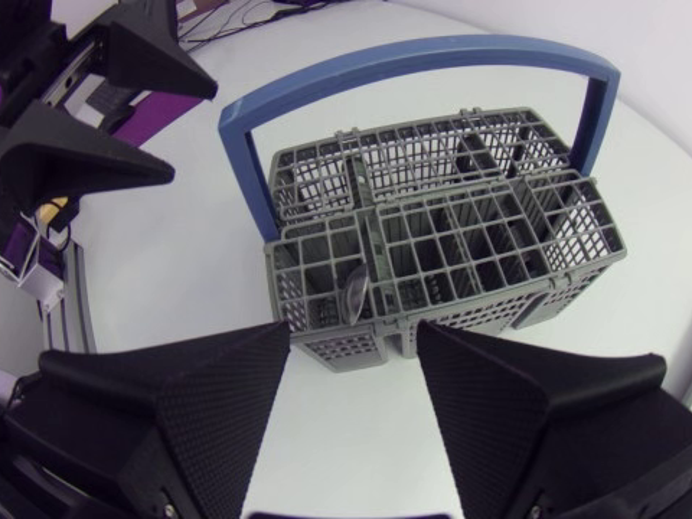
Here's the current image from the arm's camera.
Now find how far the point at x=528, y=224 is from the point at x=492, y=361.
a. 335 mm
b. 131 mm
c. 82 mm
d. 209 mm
b
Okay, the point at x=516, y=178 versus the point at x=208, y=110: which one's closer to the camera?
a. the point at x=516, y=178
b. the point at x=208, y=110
a
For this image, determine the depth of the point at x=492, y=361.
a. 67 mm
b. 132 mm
a
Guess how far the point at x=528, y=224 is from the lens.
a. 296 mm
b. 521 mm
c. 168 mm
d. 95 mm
c
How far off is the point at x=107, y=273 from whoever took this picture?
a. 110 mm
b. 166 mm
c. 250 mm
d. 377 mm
d
